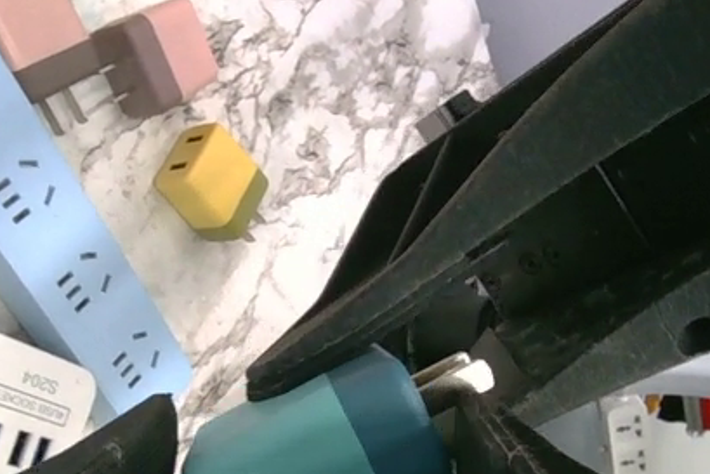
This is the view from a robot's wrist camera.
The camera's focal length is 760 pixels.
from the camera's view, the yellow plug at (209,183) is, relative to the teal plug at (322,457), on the left.
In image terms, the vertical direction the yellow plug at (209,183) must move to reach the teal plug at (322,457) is down.
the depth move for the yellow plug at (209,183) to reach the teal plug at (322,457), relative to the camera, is closer
